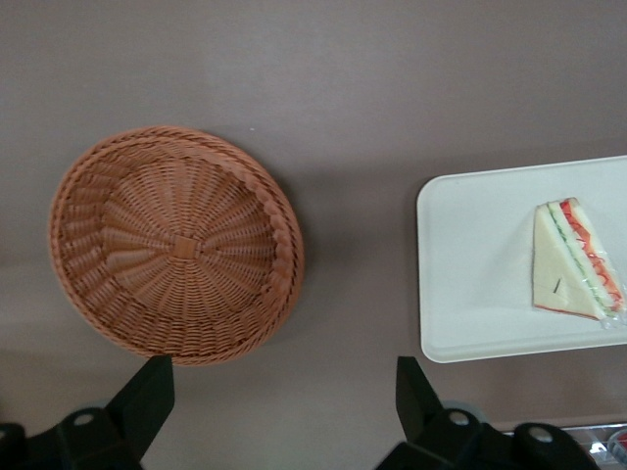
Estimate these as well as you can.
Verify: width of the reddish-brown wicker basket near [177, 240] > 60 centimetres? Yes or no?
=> No.
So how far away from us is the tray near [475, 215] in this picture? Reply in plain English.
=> Roughly 48.0 centimetres from the viewpoint.
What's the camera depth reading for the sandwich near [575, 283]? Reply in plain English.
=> Depth: 42.9 centimetres.
